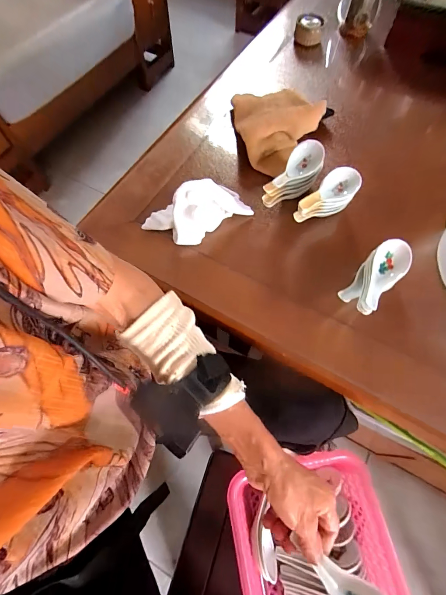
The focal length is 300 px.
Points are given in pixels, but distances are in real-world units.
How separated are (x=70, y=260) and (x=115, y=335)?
0.622ft

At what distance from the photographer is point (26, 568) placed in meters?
0.315

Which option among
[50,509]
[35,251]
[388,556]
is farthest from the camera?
[388,556]

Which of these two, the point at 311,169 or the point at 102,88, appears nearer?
the point at 311,169

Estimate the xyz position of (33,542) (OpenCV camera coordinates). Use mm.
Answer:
(-185, 239, 296)

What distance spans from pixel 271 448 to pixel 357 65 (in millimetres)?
938

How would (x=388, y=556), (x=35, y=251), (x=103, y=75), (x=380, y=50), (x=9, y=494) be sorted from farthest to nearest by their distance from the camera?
1. (x=103, y=75)
2. (x=380, y=50)
3. (x=388, y=556)
4. (x=9, y=494)
5. (x=35, y=251)

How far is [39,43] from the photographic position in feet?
3.260

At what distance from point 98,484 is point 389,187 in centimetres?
81.7

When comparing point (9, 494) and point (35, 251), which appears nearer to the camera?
point (35, 251)

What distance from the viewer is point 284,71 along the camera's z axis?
2.209 ft

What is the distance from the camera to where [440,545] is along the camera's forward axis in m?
0.734

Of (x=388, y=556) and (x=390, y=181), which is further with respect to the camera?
(x=390, y=181)

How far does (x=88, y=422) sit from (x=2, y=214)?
22.8 centimetres

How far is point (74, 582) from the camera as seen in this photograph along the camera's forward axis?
1.091ft

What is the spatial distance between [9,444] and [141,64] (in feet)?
5.398

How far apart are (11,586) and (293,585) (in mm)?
376

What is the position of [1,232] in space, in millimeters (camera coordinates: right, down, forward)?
(-142, -42, 195)

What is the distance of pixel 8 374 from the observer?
0.224 m

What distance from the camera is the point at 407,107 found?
69.2 centimetres

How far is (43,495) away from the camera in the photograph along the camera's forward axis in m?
0.250

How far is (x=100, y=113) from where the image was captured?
1.511 m

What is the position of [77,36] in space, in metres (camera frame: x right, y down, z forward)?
(-0.491, -0.877, 1.022)
